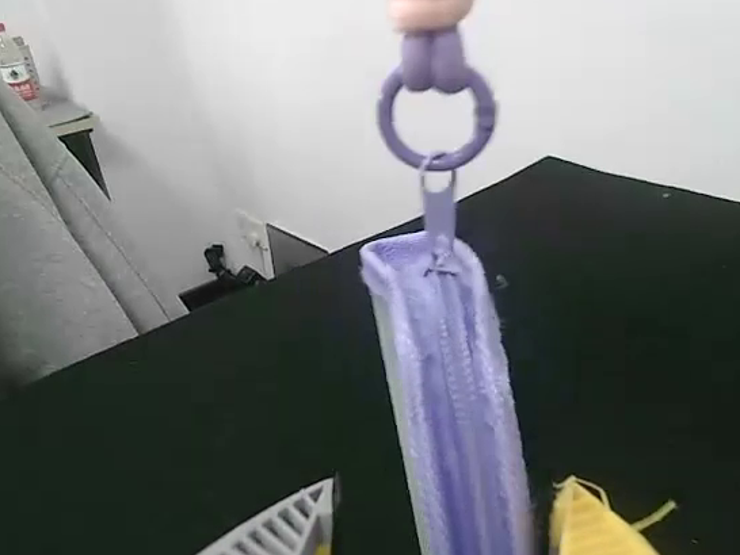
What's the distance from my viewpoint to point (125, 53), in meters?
Maybe 1.672 meters.
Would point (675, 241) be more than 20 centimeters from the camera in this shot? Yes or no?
Yes.
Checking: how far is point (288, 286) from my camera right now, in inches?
19.7 inches.
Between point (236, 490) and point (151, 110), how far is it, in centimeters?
I'd say 161.5 centimeters.
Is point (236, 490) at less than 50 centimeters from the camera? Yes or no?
Yes.
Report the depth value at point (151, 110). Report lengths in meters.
Close to 1.754 meters.
